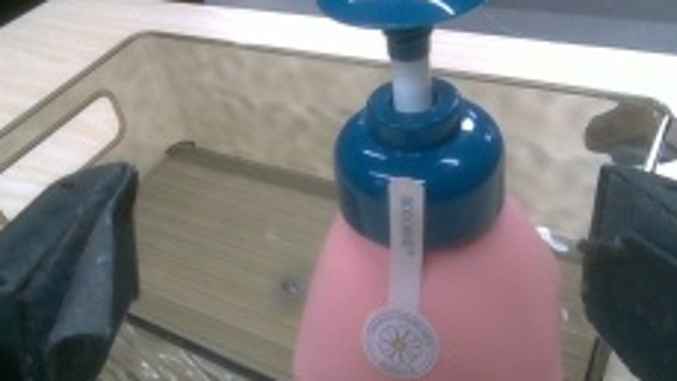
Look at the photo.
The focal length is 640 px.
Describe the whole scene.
A pink bottle with a shiny blue collar and pump head stands in the middle of the view, with a pale strip and a round flower sticker on its front. Dark gripper fingers are on either side of it. Around and behind it is a translucent brownish bin with a handle opening, resting on a light wood-look surface.

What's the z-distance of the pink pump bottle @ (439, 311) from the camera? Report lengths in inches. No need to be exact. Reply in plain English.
The pink pump bottle @ (439, 311) sits about 6 in away.

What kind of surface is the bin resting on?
A light wood-look surface

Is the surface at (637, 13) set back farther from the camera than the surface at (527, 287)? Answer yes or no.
Yes

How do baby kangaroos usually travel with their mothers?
They ride in their mother's pouch.

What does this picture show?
A pink bottle with a blue pump top sits between two dark gripper fingers, with a see-through brownish bin behind it.

